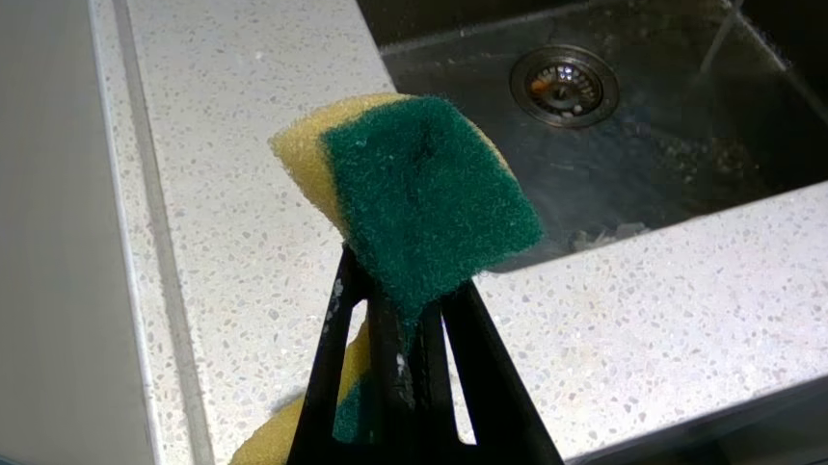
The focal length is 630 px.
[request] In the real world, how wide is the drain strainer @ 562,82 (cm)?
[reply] roughly 11.3 centimetres
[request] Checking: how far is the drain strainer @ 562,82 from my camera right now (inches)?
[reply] It's about 26.4 inches away.
